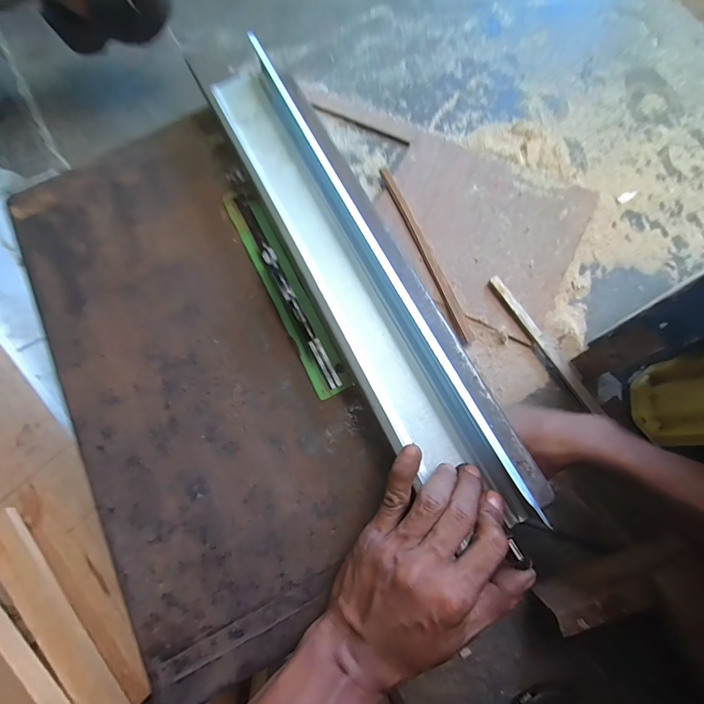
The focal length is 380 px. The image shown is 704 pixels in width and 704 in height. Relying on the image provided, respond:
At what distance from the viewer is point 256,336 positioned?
13.73 inches

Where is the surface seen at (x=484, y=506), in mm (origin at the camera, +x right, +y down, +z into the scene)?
(94, 109, 271)

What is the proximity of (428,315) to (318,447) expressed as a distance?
15.0cm

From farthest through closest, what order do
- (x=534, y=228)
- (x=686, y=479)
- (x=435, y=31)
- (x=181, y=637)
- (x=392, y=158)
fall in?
(x=435, y=31) → (x=392, y=158) → (x=534, y=228) → (x=686, y=479) → (x=181, y=637)

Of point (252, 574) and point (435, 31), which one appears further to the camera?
point (435, 31)

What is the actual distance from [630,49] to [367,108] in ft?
1.601

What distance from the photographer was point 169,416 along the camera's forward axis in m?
0.331

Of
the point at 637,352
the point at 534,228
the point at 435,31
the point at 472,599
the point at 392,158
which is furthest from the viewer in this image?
the point at 435,31

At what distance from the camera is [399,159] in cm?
66.4

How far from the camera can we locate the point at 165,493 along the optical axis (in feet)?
1.033

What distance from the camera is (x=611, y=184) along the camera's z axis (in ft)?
2.082

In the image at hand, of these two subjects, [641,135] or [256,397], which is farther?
[641,135]

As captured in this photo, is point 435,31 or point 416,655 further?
point 435,31

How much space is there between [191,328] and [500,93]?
701mm

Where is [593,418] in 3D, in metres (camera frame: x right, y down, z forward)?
(0.231, 0.063, 0.365)

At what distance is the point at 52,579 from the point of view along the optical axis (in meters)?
0.467

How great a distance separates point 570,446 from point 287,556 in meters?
0.260

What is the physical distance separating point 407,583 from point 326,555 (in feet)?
0.295

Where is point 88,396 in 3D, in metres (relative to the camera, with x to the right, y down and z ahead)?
(-0.230, 0.039, 0.334)

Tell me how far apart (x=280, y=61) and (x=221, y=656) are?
0.901 metres

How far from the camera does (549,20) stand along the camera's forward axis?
2.376ft

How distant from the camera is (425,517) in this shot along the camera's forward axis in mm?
247

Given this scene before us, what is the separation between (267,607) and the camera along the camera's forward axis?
0.291 metres
